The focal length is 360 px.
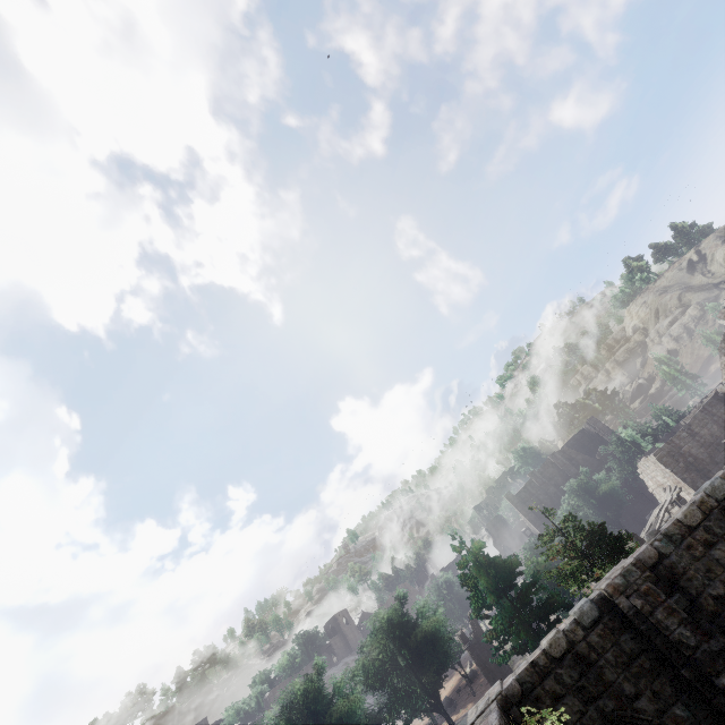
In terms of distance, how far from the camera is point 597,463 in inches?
2125

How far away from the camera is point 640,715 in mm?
8586

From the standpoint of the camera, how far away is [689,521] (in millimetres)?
10094

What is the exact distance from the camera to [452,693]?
5131 centimetres

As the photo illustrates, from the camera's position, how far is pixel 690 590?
30.9ft

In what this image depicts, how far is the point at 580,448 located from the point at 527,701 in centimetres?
6463

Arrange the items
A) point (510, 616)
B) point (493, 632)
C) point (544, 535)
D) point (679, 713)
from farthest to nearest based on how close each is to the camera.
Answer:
point (493, 632)
point (510, 616)
point (544, 535)
point (679, 713)

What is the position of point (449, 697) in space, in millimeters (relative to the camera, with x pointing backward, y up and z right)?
(-48562, -44844, 11609)

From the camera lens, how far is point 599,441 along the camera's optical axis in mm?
62938

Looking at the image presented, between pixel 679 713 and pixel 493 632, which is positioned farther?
pixel 493 632

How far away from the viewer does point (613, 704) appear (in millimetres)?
8820

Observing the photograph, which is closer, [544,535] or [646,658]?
[646,658]

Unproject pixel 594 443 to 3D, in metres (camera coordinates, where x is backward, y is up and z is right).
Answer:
(-63.38, -14.16, 40.50)

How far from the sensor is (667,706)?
8.56m

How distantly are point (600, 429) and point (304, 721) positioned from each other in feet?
184

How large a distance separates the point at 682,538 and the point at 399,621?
35342 mm

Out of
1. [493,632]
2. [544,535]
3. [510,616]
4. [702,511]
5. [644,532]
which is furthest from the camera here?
[644,532]

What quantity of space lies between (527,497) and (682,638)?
168 ft

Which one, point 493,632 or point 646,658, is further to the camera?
point 493,632

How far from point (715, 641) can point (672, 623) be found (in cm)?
79

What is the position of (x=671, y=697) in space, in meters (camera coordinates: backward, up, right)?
(-8.62, -7.96, 7.34)

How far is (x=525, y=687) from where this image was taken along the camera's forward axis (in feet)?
30.8

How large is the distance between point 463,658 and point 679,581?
69.5 m
